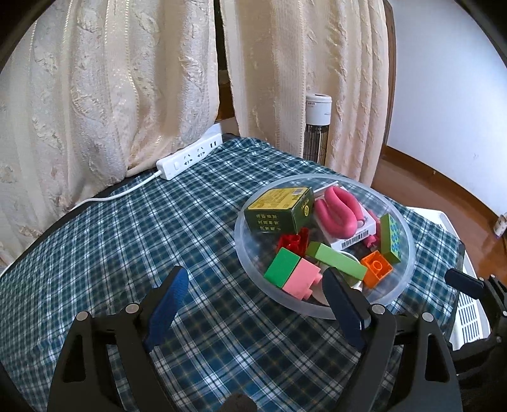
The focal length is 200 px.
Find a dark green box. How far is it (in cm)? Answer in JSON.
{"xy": [280, 210], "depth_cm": 20.1}
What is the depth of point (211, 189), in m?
0.344
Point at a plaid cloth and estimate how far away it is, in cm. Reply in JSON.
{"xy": [231, 339], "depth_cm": 15.7}
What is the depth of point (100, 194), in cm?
37.6
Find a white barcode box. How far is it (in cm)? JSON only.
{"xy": [368, 228], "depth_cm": 19.4}
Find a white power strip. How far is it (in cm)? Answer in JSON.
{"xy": [180, 160], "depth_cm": 39.7}
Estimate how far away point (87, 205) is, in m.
0.353
